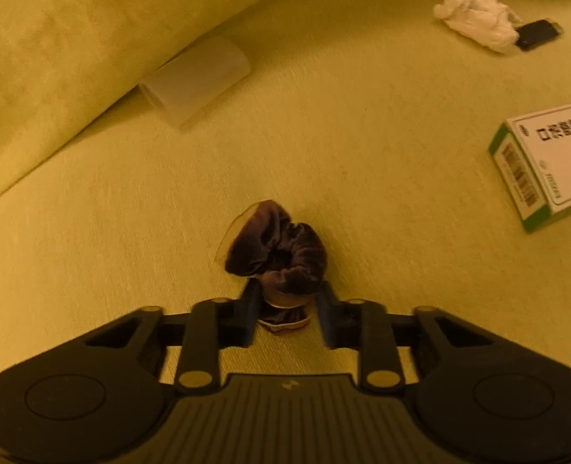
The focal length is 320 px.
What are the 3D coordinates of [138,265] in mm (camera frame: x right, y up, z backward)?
(-85, -20, -177)

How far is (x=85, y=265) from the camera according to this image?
0.593 feet

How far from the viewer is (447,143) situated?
0.169 meters

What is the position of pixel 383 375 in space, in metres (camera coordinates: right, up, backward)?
(0.021, -0.031, -0.064)

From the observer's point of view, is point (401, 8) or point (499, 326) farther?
point (401, 8)

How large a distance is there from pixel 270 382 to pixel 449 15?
0.840ft

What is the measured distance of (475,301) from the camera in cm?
14.1

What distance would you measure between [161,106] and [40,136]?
119mm

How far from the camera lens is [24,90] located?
0.168m

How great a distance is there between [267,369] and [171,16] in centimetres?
21.0

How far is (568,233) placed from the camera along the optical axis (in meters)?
0.135

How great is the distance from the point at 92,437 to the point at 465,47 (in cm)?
28.1

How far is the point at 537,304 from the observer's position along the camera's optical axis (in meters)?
0.131

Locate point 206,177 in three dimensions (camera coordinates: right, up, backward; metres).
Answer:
(-0.047, 0.033, -0.192)

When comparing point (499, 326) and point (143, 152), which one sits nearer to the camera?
point (499, 326)

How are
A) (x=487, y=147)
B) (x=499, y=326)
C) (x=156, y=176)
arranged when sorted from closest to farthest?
(x=499, y=326) < (x=487, y=147) < (x=156, y=176)

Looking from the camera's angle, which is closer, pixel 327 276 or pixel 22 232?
pixel 327 276

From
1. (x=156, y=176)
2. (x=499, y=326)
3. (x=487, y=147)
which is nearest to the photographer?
(x=499, y=326)

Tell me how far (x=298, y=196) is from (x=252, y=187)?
0.089 feet

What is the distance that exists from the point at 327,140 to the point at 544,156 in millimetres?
124

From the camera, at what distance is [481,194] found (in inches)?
6.16

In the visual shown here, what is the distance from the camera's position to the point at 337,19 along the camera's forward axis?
213 millimetres

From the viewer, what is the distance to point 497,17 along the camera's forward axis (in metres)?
0.158
